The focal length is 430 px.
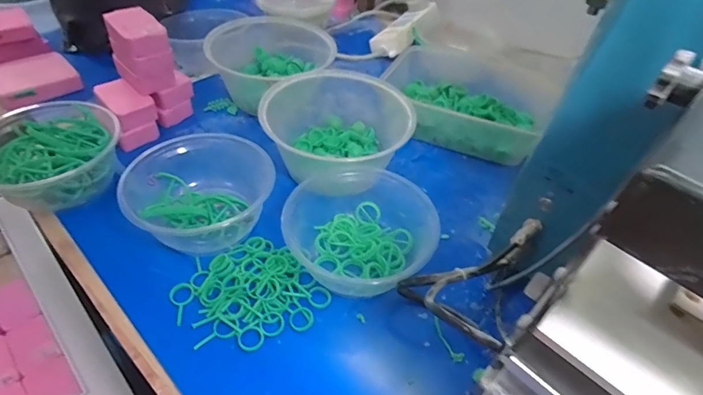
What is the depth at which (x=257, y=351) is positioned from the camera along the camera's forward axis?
0.344 m

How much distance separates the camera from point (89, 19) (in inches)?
25.04

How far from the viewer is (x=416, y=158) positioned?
536 mm

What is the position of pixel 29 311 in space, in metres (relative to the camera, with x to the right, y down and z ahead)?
(-0.411, 0.145, 0.553)

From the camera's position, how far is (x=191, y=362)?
336 millimetres

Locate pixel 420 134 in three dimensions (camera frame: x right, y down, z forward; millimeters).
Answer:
(88, -81, 542)

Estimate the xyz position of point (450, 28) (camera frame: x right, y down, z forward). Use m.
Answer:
(0.168, -0.288, 0.719)

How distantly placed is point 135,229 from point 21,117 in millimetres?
171

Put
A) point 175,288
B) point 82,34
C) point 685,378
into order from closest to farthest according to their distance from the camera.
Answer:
point 685,378 → point 175,288 → point 82,34

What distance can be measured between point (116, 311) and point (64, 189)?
138 millimetres

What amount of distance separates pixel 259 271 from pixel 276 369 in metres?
0.088

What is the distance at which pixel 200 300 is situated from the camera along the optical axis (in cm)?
37.1

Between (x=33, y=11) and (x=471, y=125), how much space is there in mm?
701

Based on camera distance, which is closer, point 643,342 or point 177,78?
point 643,342

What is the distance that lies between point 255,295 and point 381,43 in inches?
18.60

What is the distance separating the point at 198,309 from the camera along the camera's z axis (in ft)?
1.201

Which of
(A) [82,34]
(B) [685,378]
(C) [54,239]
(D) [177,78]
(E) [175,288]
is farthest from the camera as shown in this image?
(A) [82,34]

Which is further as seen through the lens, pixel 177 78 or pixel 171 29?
pixel 171 29

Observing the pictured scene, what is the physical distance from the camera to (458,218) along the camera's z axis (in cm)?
46.6

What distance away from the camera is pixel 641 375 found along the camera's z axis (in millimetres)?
168

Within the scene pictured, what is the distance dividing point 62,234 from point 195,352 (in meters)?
0.196

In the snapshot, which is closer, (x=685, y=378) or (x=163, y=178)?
(x=685, y=378)

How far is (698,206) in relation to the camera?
0.119 metres
